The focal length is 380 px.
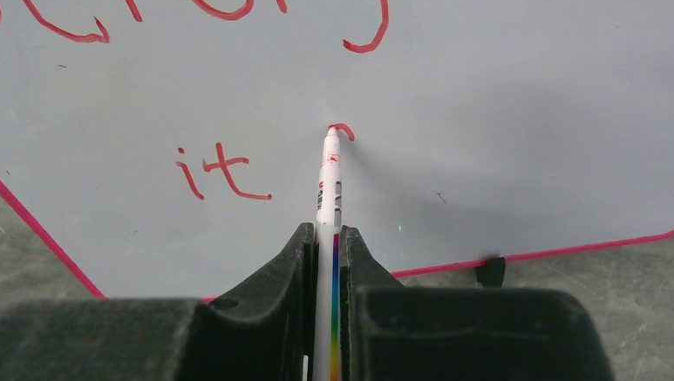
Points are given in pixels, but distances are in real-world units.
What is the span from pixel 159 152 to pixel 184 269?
92 mm

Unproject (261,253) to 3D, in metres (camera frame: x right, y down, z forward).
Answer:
(-0.048, 0.040, 0.242)

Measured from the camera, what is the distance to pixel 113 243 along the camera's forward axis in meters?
0.23

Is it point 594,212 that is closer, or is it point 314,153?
point 314,153

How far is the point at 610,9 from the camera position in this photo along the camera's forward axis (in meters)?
0.16

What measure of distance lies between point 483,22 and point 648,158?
0.462 feet

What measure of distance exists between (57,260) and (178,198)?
0.17 m

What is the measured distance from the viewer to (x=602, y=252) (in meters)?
0.29

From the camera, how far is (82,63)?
0.519ft

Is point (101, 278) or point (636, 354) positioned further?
point (636, 354)

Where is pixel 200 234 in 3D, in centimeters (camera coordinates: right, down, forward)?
(-8.2, 2.7, 22.9)

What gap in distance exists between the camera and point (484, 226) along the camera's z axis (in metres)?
0.24

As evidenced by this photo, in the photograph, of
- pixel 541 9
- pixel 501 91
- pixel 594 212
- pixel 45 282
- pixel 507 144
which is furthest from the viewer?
pixel 45 282

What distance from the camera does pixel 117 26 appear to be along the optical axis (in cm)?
15.0

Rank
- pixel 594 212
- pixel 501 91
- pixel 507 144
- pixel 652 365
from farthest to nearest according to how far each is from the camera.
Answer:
pixel 652 365 > pixel 594 212 > pixel 507 144 > pixel 501 91

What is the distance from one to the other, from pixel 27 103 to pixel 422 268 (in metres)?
0.24

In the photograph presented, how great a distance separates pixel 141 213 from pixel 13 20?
104mm

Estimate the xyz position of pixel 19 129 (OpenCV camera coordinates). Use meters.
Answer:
(-0.146, -0.028, 0.176)

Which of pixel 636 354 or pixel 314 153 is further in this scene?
pixel 636 354

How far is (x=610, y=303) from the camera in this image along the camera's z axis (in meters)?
0.28

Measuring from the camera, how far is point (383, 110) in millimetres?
181

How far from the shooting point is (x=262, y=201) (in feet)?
0.70

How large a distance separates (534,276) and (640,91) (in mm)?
157
